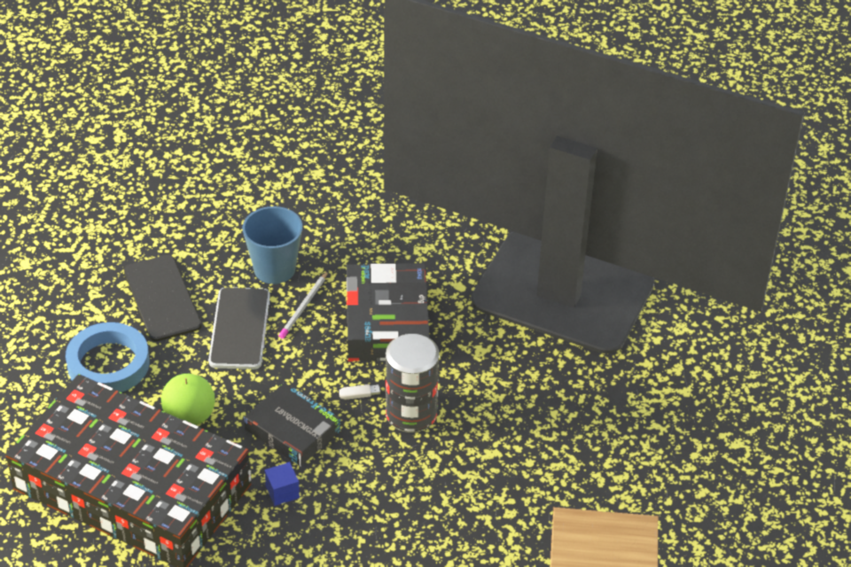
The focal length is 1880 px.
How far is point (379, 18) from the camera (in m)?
3.006
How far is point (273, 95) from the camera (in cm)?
286.8
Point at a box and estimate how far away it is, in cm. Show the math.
Location: (384, 306)
Edges: (348, 312), (427, 311)
Apparent size = sqrt((427 - 348)^2 + (312 - 311)^2) = 79 px
Actual size: about 10.6 cm
Depth = focal length * actual size / apparent size = 1880 * 10.6 / 79 = 252.3 cm
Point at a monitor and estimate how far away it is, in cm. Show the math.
Location: (582, 170)
Edges: (384, 139), (774, 253)
Apparent size = sqrt((774 - 384)^2 + (253 - 139)^2) = 406 px
Actual size: about 54.3 cm
Depth = focal length * actual size / apparent size = 1880 * 54.3 / 406 = 251.4 cm
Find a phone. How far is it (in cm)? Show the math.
Location: (239, 328)
Edges: (214, 325), (264, 331)
Apparent size = sqrt((264 - 214)^2 + (331 - 325)^2) = 50 px
Actual size: about 6.8 cm
Depth = focal length * actual size / apparent size = 1880 * 6.8 / 50 = 255.7 cm
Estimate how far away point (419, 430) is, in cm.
240.1
